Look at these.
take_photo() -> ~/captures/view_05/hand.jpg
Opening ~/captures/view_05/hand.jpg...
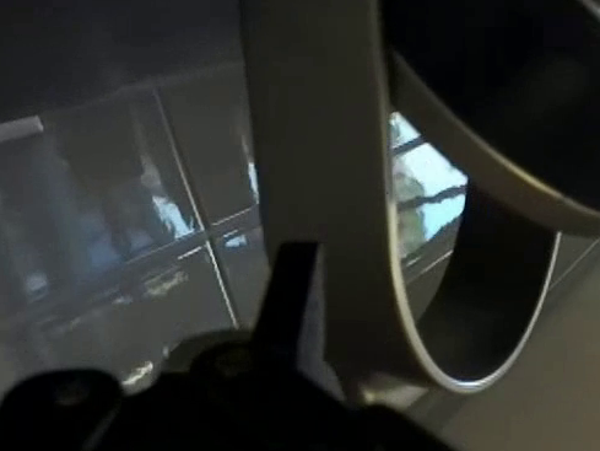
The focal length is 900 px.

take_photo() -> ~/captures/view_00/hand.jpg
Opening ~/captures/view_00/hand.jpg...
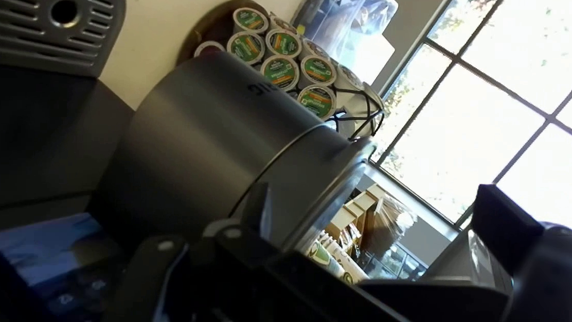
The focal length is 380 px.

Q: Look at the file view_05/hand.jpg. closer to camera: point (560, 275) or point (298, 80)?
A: Point (298, 80).
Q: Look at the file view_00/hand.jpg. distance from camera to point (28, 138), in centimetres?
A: ~26.5 centimeters.
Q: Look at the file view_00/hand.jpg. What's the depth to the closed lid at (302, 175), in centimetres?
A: ~20.8 centimeters.
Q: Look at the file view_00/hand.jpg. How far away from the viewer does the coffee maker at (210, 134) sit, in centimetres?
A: ~22.3 centimeters.
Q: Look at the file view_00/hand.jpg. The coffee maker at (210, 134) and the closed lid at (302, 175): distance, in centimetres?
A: ~6.0 centimeters.
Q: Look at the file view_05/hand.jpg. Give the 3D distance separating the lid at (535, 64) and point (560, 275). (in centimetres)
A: ~90.1 centimeters.
